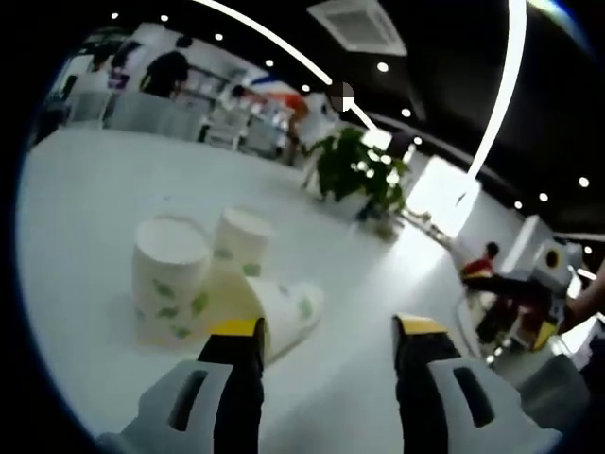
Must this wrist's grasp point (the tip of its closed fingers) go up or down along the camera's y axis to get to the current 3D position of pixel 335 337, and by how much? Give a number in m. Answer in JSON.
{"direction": "down", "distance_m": 0.064}

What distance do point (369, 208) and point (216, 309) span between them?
679mm

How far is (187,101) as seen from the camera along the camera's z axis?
284.7 cm

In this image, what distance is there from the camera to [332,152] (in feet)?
2.040

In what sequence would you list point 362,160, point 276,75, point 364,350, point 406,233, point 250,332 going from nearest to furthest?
point 250,332, point 364,350, point 362,160, point 406,233, point 276,75

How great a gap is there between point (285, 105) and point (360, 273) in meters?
5.670

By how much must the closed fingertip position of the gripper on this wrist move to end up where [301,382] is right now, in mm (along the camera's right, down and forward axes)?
(-16, 73, 8)

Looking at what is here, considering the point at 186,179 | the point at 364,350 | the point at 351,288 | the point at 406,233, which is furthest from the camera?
the point at 406,233

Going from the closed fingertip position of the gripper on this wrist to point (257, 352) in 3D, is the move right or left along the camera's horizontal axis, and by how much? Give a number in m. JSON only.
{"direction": "left", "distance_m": 0.029}

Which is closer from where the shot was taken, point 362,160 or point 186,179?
point 186,179

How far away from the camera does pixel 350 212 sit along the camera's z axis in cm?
69.5

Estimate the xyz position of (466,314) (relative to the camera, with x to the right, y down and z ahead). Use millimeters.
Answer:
(414, 237, 444)

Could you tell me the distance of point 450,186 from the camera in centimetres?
415.7

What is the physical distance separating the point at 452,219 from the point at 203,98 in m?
6.360

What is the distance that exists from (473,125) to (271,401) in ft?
13.448

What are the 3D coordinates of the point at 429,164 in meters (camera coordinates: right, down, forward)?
(2.678, -1.746, 4.415)

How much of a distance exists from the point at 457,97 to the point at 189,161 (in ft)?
11.484

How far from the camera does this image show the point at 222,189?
1.323ft

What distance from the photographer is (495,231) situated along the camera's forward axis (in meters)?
3.535

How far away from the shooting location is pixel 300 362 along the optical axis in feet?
0.494

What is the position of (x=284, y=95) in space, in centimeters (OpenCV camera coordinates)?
(-108.7, -372.7, 445.7)

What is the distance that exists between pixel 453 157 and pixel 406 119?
151.6 cm

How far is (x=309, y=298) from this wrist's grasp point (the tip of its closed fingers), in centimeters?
3.8

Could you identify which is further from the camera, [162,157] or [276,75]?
[276,75]

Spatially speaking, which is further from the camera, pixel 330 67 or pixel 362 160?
pixel 330 67

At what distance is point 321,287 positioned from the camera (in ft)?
0.904

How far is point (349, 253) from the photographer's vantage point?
433 millimetres
